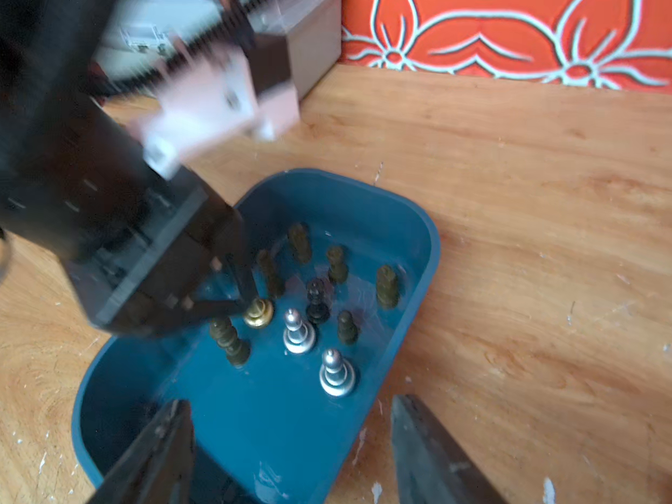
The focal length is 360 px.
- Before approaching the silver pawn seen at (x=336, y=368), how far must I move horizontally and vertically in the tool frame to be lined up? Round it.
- Move 3 centimeters right and 11 centimeters down.
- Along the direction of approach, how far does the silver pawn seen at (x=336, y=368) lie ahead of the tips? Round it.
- 11 centimeters along the approach axis.
